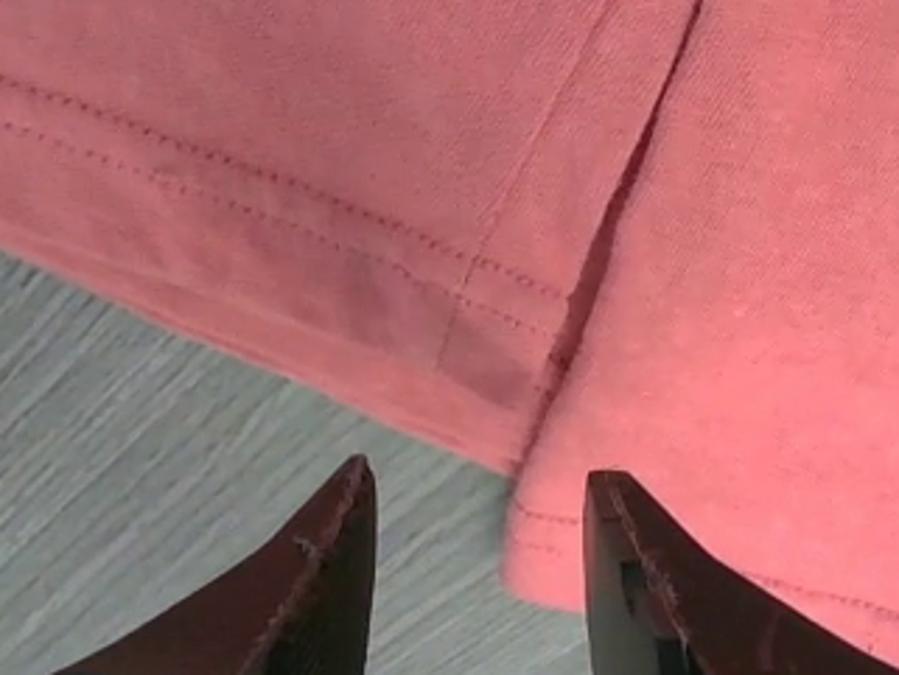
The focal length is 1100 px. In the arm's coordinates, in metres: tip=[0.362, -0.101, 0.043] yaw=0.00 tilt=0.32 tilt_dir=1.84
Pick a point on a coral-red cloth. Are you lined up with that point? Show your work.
Coral-red cloth: pixel (830, 102)
Where the gripper would land: (504, 366)
Offset right in the image ≈ 0.043 m
Offset up in the image ≈ 0.045 m
Image right, in the arm's axes = (cos(yaw), sin(yaw)) = (cos(0.00), sin(0.00)) = (1.000, 0.000)
Image up, in the arm's axes = (-sin(yaw), cos(yaw)) = (0.000, 1.000)
Move = offset right × image right + offset up × image up = 0.043 × (1.000, 0.000) + 0.045 × (0.000, 1.000) = (0.043, 0.045) m
Target = tip + move = (0.362, -0.101) + (0.043, 0.045) = (0.405, -0.056) m
Distance to move = √(0.043² + 0.045²) = 0.062 m
Lined up (within 0.02 m)? 0.062 ≥ 0.02, so no
